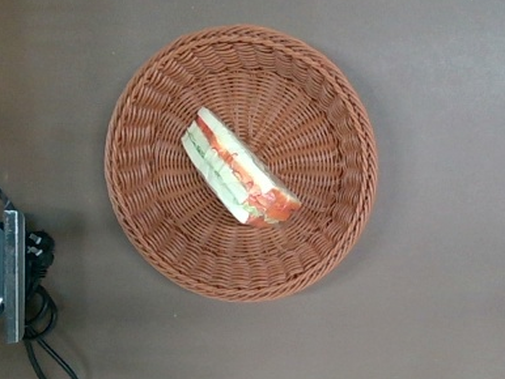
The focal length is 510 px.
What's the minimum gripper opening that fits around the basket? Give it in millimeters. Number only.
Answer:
290
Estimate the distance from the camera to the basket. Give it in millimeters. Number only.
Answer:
569
